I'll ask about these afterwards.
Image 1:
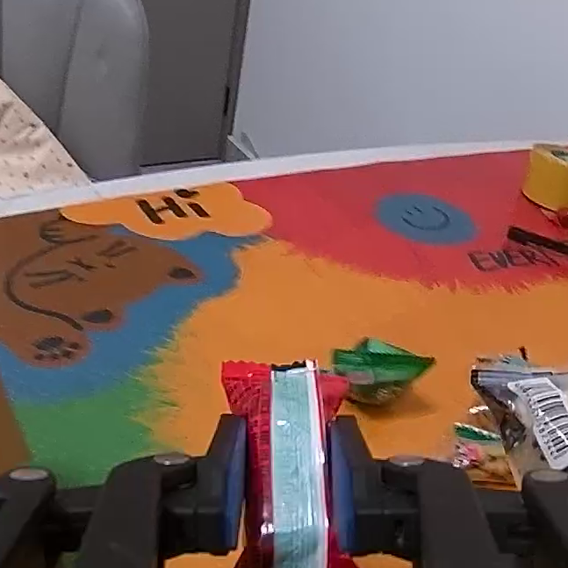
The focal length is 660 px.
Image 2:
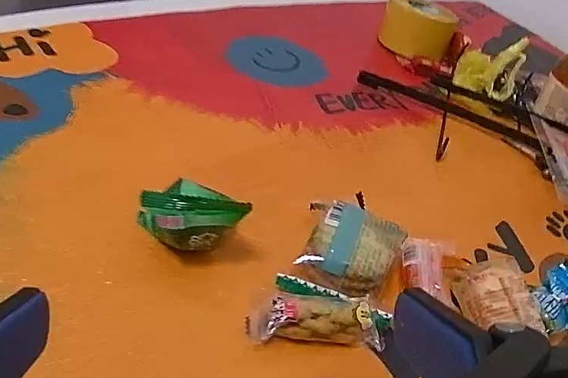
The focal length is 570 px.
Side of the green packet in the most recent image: left.
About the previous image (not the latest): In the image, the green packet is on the right.
